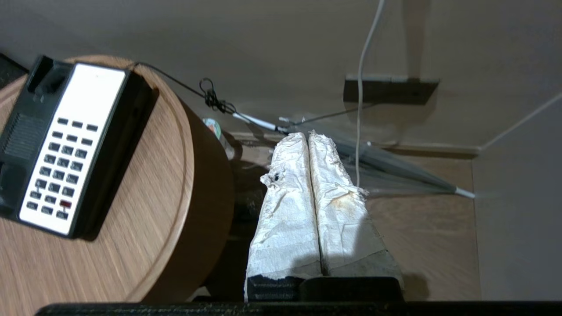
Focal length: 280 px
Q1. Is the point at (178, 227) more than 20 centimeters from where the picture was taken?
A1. Yep.

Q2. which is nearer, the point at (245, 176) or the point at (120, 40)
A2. The point at (120, 40).

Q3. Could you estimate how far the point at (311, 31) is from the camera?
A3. 44.9 centimeters.

